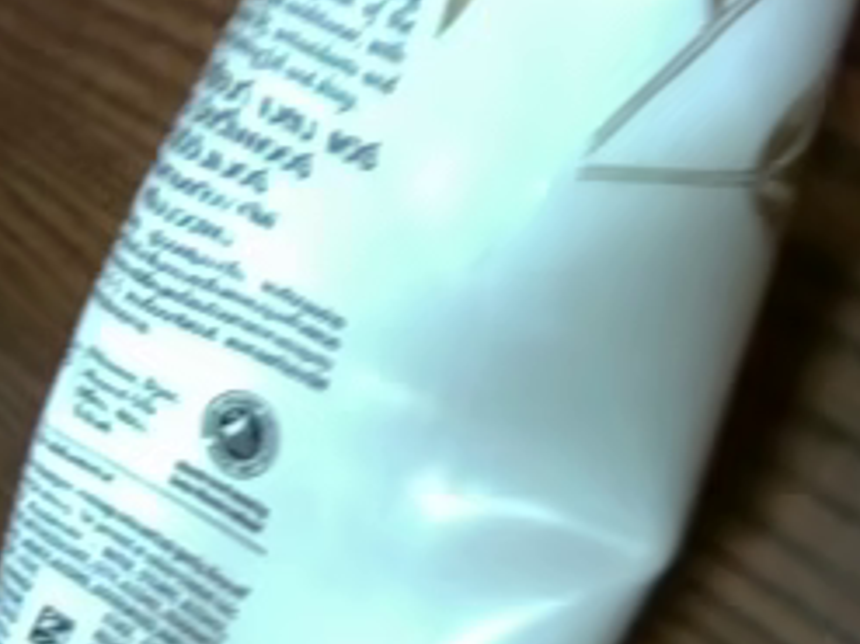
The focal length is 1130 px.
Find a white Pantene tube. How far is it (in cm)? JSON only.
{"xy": [384, 415], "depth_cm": 9.7}
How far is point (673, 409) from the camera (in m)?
0.09
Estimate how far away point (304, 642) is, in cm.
10.3
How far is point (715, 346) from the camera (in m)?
0.09
